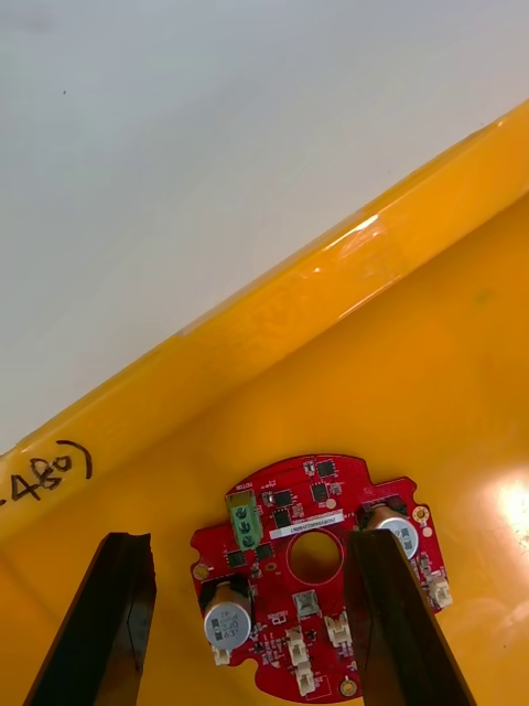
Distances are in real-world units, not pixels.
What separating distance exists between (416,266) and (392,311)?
0.067 metres

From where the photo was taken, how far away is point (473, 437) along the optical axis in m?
0.163

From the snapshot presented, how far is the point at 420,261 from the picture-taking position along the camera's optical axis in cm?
9.0

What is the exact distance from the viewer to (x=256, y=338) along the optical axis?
91 millimetres

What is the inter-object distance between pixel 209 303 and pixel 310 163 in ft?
0.198

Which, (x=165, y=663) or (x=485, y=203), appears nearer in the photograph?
(x=485, y=203)

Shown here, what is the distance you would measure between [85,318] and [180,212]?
1.99 inches

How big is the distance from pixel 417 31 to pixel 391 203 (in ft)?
0.334

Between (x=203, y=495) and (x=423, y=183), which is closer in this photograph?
(x=423, y=183)

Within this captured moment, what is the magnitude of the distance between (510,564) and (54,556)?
0.178 m

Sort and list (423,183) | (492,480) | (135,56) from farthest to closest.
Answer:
(492,480) > (135,56) > (423,183)

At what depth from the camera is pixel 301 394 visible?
15.8cm

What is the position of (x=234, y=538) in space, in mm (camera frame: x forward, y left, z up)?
(158, 7, -72)

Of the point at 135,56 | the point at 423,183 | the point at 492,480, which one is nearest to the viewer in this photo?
the point at 423,183

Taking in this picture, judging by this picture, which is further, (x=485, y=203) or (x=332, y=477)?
(x=332, y=477)

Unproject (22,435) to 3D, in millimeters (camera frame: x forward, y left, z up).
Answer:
(158, 85, -34)

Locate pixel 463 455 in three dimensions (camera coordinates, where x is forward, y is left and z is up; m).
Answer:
(0.164, -0.080, -0.043)

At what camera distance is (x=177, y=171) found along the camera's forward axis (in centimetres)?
15.0

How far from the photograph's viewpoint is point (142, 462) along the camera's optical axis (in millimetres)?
159

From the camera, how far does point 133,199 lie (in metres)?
0.151

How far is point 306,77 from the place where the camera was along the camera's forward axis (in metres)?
0.148

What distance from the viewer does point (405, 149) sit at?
151mm

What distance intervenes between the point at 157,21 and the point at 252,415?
13.9cm
